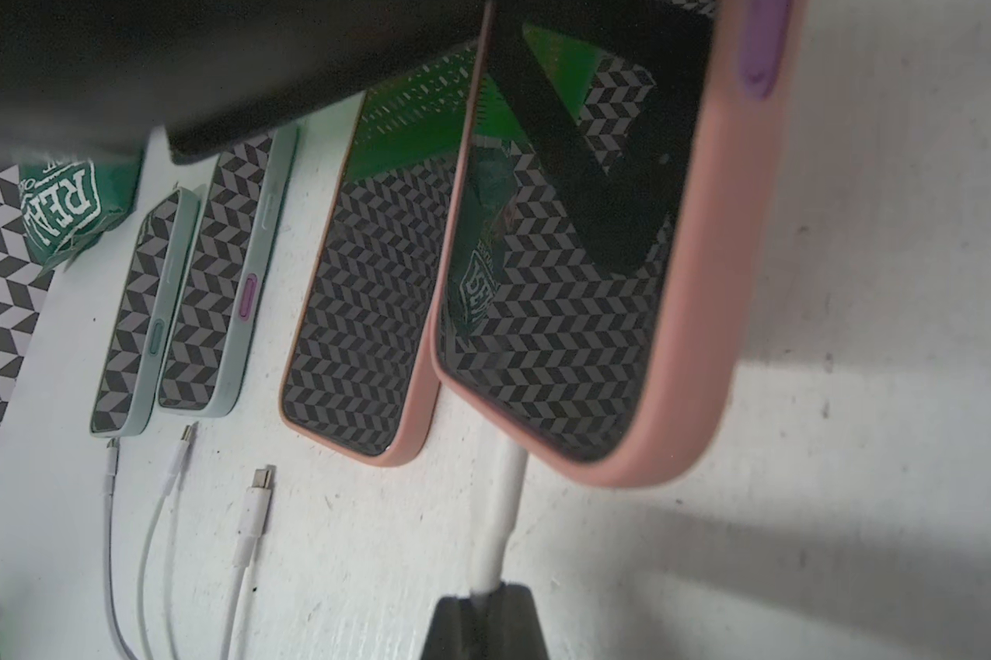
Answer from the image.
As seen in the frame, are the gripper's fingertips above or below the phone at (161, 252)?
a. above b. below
b. below
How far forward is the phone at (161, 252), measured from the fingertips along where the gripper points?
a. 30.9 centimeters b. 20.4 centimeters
b. 20.4 centimeters
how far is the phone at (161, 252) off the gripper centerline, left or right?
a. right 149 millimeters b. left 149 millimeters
b. left 149 millimeters
